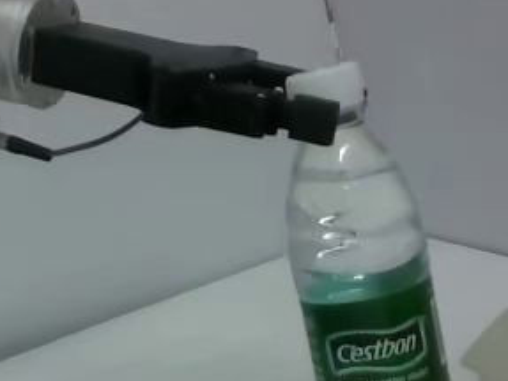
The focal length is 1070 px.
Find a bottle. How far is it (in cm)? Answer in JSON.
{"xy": [356, 240], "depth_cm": 47.1}
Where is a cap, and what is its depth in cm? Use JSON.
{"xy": [340, 82], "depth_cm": 46.2}
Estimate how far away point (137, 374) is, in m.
0.787
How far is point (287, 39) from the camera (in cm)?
93.1
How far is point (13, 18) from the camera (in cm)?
49.2
